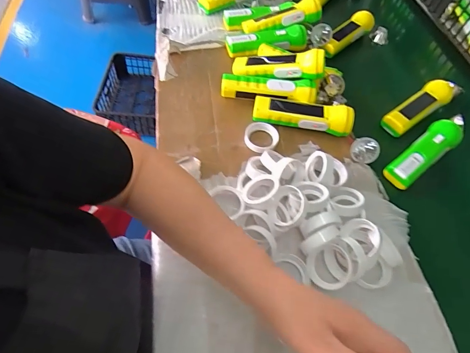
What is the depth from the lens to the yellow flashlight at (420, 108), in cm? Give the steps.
Edges: (384, 130), (453, 83)
True span parallel to the image plane ≈ 15.6 cm
Apparent span = sqrt((453 - 384)^2 + (130 - 83)^2) = 83 px
Focal length ≈ 310 px
Depth = focal length * true span / apparent span = 310 * 15.6 / 83 = 58.3 cm
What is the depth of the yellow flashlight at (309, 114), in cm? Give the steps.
Edges: (252, 111), (353, 122)
True span parallel to the image plane ≈ 17.4 cm
Apparent span = sqrt((353 - 252)^2 + (122 - 111)^2) = 102 px
Depth = focal length * true span / apparent span = 310 * 17.4 / 102 = 52.9 cm
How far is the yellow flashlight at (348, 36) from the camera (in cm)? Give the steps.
Edges: (323, 48), (373, 15)
True span parallel to the image plane ≈ 13.5 cm
Apparent span = sqrt((373 - 323)^2 + (48 - 15)^2) = 60 px
Depth = focal length * true span / apparent span = 310 * 13.5 / 60 = 69.8 cm
